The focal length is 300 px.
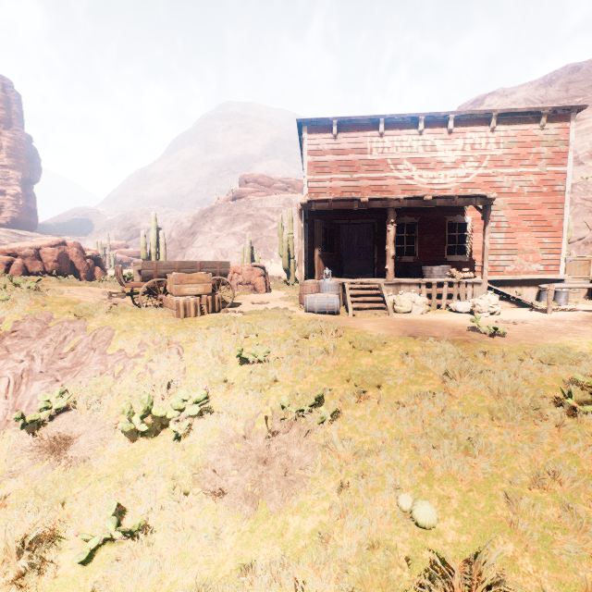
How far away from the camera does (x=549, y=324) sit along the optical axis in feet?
25.0

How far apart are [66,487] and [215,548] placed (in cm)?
236

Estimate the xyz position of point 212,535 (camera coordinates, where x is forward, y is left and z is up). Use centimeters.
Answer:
(296, 84, -239)

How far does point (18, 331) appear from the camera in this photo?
20.8ft

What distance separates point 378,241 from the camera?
1188cm

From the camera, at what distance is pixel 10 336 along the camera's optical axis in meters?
6.23

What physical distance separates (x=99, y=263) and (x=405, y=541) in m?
18.5

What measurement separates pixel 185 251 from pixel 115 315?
1714 inches

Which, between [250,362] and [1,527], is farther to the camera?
[250,362]

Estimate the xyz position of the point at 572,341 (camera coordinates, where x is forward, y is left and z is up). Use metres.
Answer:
(6.11, -5.70, -0.95)

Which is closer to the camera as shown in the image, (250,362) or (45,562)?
(45,562)

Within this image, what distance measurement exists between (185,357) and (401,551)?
4807mm

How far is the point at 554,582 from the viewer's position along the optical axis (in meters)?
2.31

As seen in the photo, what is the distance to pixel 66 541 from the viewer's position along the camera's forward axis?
3.16 meters

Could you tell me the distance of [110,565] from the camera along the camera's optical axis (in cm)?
283

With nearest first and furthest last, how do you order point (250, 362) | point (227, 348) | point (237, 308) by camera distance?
1. point (250, 362)
2. point (227, 348)
3. point (237, 308)

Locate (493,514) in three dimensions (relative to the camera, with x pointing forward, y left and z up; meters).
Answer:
(2.81, -1.88, -2.08)

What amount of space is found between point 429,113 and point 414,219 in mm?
3875

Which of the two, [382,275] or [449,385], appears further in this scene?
[382,275]

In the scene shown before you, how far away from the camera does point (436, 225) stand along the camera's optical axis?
11672 millimetres

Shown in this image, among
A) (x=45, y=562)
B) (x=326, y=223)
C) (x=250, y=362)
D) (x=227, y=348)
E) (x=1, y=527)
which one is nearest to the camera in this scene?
(x=45, y=562)

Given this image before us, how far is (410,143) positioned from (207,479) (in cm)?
1257

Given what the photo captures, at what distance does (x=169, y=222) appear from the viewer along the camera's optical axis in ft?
216
